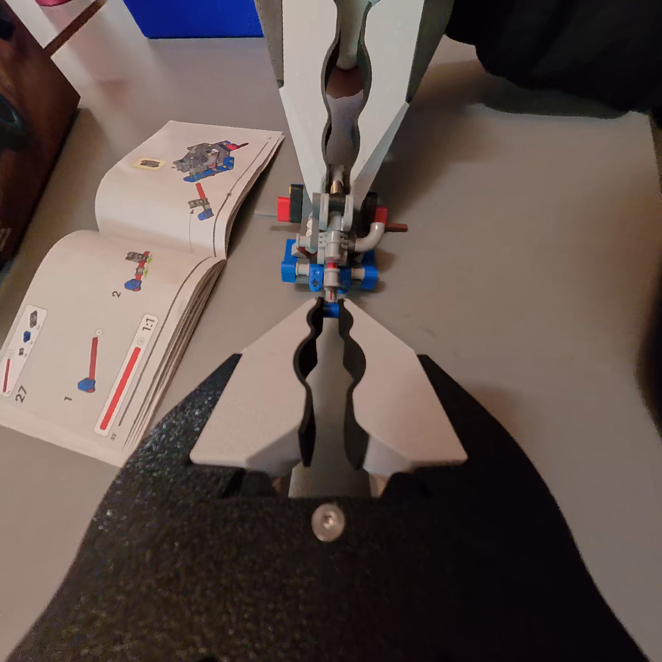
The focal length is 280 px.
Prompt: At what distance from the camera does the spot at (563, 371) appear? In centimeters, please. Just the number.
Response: 15.3

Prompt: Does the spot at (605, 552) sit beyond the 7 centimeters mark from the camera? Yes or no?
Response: Yes

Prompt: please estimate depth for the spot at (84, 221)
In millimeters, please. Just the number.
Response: 215

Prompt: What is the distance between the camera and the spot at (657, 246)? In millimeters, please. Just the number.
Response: 176

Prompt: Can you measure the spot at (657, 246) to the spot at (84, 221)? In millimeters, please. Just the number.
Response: 401

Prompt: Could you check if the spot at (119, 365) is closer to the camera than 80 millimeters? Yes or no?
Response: No

